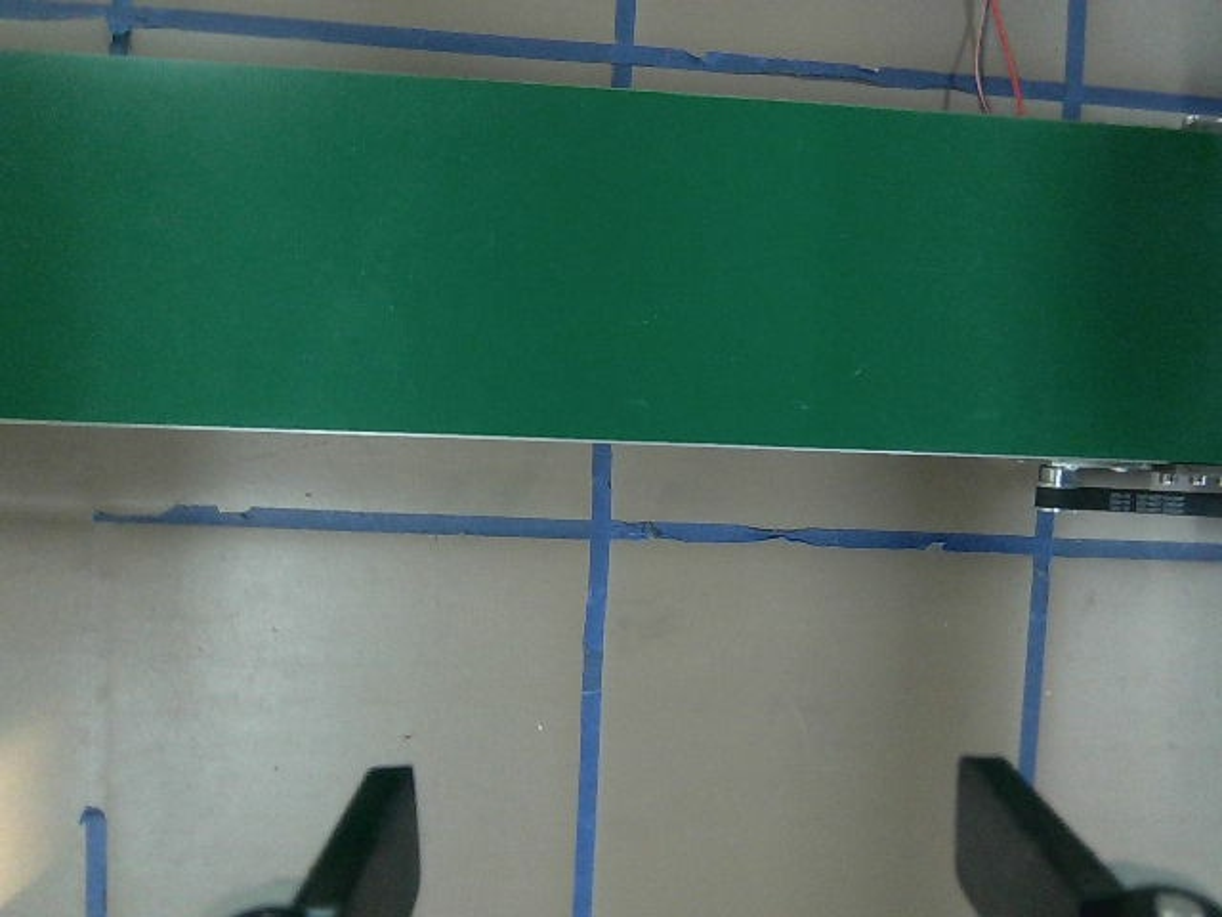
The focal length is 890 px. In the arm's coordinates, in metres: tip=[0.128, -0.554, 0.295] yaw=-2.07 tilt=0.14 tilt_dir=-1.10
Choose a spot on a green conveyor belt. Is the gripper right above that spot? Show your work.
Green conveyor belt: at (611, 251)
Spot straight below the gripper: (594, 575)
Gap right in the image ≈ 0.007 m
Gap up in the image ≈ 0.148 m
Image right, in the arm's axes = (cos(yaw), sin(yaw)) = (cos(-2.07), sin(-2.07)) = (-0.479, -0.878)
Image up, in the arm's axes = (-sin(yaw), cos(yaw)) = (0.878, -0.479)
Move = gap right × image right + gap up × image up = 0.007 × (-0.479, -0.878) + 0.148 × (0.878, -0.479) = (0.127, -0.077) m
New position = tip + move = (0.128, -0.554) + (0.127, -0.077) = (0.255, -0.631) m
Length of the move = √(0.127² + (-0.077)²) = 0.149 m
Lined up (within 0.02 m)? 0.149 ≥ 0.02, so no
